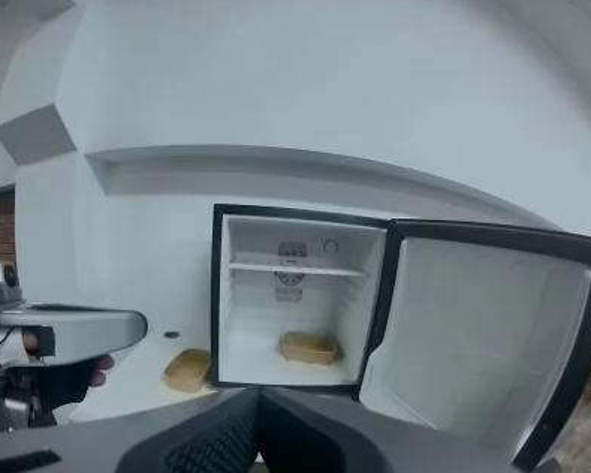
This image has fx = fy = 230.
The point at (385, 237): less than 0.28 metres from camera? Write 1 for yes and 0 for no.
0
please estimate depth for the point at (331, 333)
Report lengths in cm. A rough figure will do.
73 centimetres
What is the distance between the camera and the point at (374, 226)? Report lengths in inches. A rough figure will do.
21 inches
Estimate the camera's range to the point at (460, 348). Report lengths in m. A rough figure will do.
0.33 metres
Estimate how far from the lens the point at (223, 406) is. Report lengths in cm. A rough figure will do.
7 centimetres
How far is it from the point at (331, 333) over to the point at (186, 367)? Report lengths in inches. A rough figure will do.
19 inches
